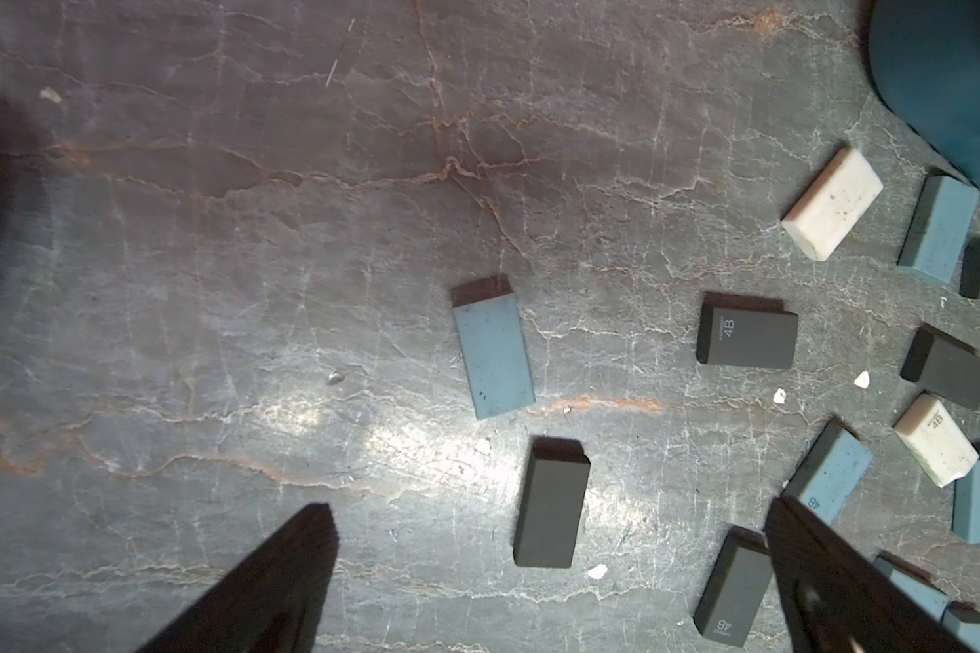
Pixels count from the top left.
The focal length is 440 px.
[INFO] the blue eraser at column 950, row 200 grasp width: 2.8 centimeters
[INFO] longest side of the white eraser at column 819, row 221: 4.7 centimeters
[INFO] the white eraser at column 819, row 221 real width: 2.7 centimeters
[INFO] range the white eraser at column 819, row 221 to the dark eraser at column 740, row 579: 16.1 centimeters
